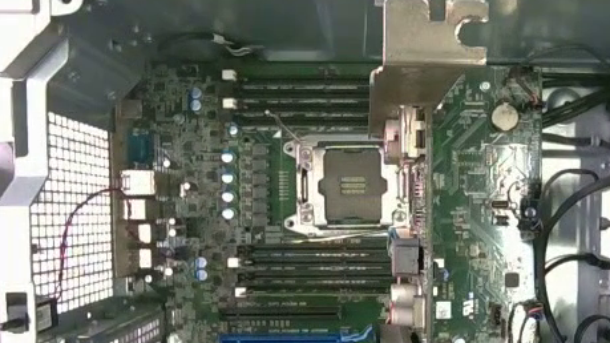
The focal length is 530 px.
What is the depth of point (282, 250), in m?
0.39
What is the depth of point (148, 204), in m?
0.36
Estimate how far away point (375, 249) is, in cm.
39.3
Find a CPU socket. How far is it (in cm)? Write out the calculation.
Position in the image: (348, 192)
Edge pixels: (297, 187), (398, 185)
Size in pixels = √((398 − 297)² + (187 − 185)²) = 101 px
Actual size ≈ 7.5 cm
Distance from the camera = focal length × actual size / size in pixels = 530 × 7.5 / 101 = 39.4 cm
